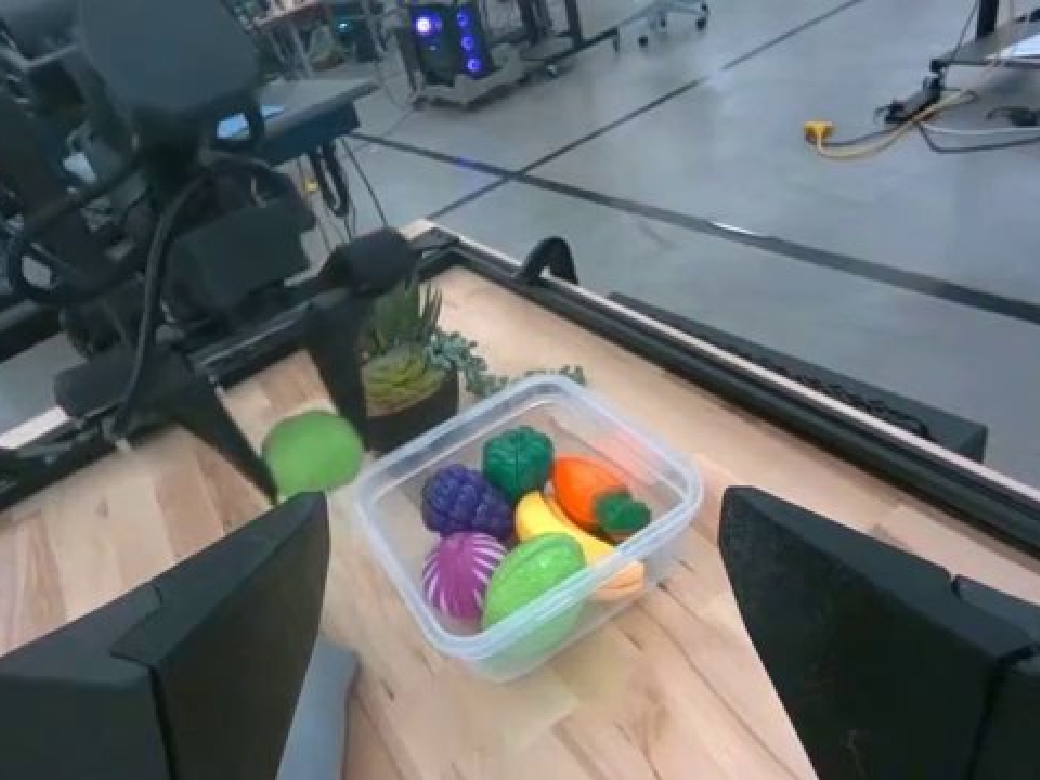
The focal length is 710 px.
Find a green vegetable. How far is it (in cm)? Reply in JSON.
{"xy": [310, 453], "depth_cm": 34.3}
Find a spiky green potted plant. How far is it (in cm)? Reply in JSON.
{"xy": [404, 358], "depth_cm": 54.2}
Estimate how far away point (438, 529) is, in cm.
45.0
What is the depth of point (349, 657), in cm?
40.8
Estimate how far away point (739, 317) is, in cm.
210.4
